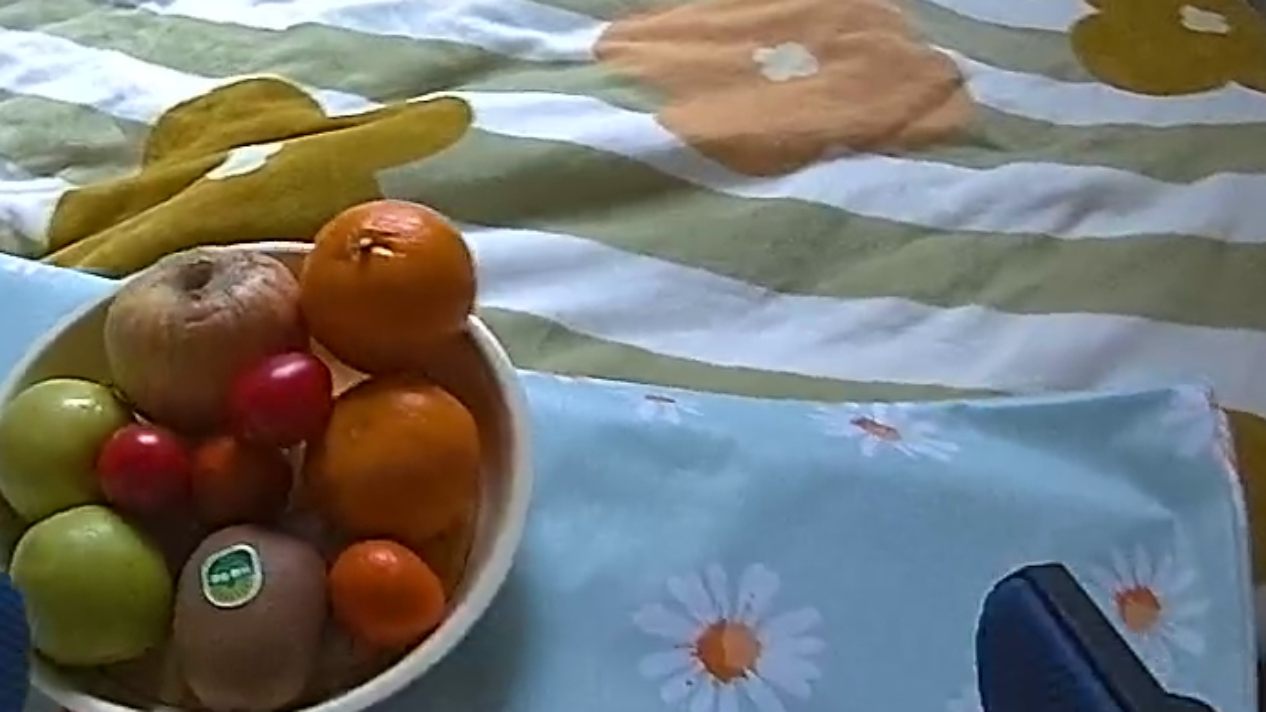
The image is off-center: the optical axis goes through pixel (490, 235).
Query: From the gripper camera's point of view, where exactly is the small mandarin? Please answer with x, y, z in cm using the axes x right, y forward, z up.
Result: -3.2, 32.6, -9.9
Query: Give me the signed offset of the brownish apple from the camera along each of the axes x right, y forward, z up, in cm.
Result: -9.6, 35.9, -2.4
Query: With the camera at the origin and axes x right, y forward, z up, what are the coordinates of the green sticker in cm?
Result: -8.0, 32.4, -9.5
